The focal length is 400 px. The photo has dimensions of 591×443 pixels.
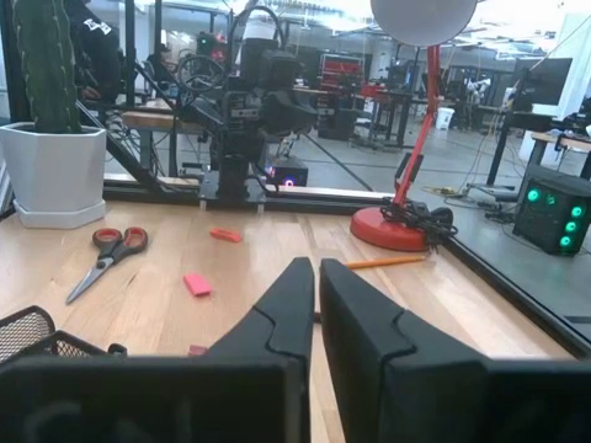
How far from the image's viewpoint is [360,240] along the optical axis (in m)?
0.677

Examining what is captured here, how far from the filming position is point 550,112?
379.3 centimetres

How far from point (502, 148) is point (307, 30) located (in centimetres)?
254.2

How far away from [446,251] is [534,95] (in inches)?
157.25

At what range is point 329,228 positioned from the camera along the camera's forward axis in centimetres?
71.8

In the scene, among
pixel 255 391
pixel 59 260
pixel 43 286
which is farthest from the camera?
pixel 59 260

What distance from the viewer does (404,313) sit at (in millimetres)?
75

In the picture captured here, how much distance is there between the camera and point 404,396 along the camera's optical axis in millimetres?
54

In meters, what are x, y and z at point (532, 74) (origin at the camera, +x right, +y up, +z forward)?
(2.234, 1.390, 3.830)

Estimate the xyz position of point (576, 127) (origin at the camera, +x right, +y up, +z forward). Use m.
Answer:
(2.391, 0.802, 3.469)

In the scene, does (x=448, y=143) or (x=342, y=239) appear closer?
(x=342, y=239)

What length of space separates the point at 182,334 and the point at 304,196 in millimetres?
489

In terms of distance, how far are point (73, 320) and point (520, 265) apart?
312.8cm

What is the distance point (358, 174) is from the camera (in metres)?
4.342

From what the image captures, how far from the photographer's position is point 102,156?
1.996 ft

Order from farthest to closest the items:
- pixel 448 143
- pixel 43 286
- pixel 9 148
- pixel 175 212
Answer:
1. pixel 448 143
2. pixel 175 212
3. pixel 9 148
4. pixel 43 286

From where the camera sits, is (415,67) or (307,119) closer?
(307,119)

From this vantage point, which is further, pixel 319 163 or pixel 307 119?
pixel 319 163

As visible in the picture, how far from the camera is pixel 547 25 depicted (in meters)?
4.201

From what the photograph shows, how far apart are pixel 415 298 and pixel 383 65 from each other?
4748mm

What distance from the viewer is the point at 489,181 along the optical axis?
4.505 metres

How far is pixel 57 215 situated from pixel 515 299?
64.4cm

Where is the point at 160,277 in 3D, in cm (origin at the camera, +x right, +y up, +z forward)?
(-16.6, -6.9, 48.3)
